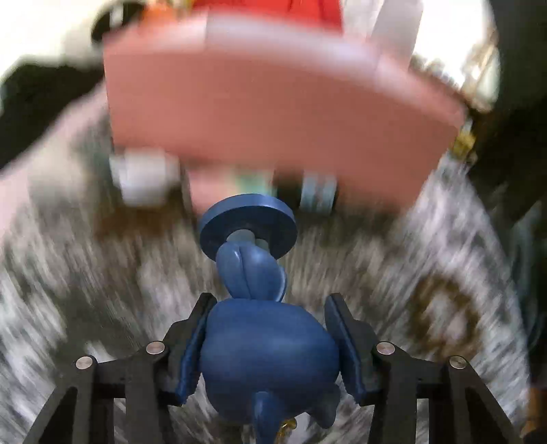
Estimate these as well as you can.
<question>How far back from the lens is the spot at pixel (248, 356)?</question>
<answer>6.4 cm</answer>
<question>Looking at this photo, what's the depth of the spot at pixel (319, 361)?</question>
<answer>6.7 cm</answer>
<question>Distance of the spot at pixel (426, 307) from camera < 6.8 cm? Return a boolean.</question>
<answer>False</answer>
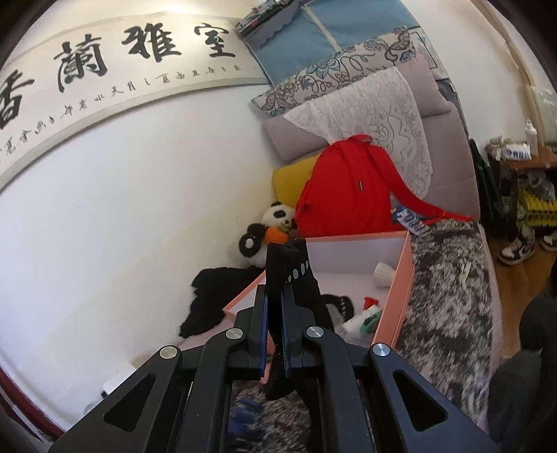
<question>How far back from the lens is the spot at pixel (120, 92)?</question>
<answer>54.6 cm</answer>
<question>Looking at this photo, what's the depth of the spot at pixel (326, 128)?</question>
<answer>78.3 cm</answer>
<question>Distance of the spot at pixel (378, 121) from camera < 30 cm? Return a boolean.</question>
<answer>False</answer>
